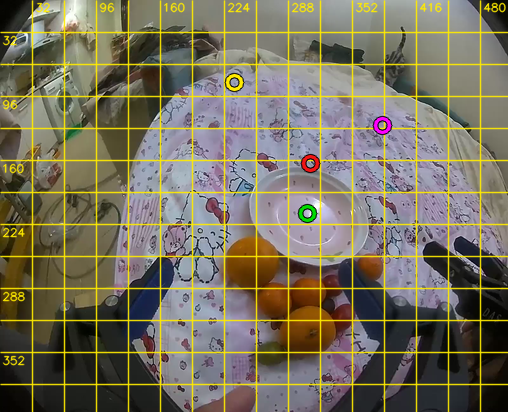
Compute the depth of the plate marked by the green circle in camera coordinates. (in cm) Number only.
32.4

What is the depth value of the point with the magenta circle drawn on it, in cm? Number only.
55.3

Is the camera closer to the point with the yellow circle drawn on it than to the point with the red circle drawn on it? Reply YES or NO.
NO

